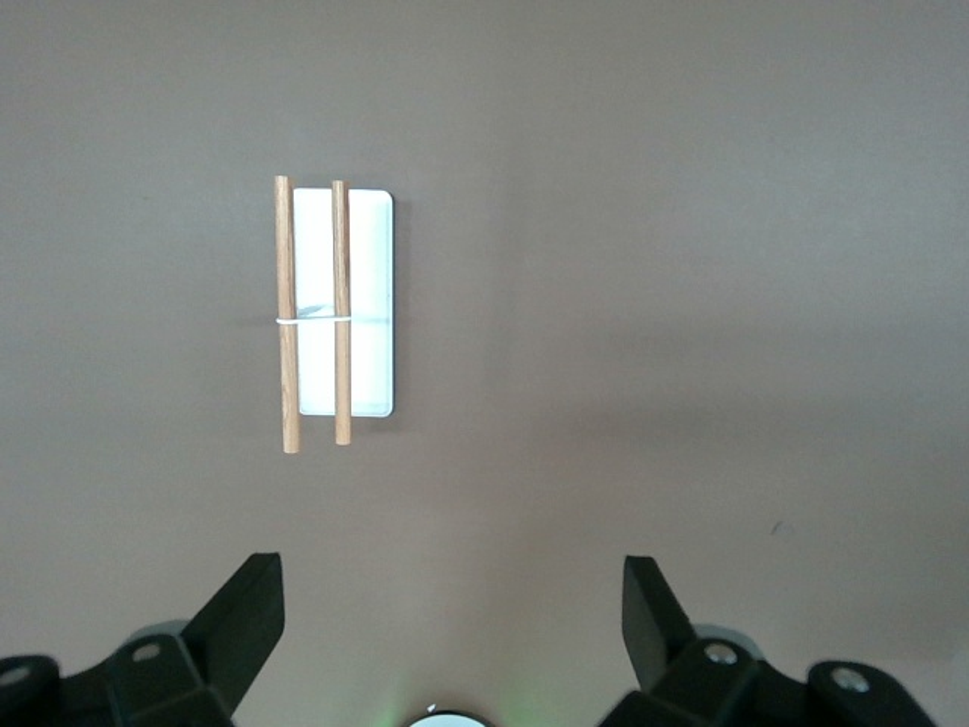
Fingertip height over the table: 48.5 centimetres.
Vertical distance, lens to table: 63.7 centimetres.
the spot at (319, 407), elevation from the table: 2.0 centimetres.
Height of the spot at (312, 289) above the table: 2.9 centimetres.
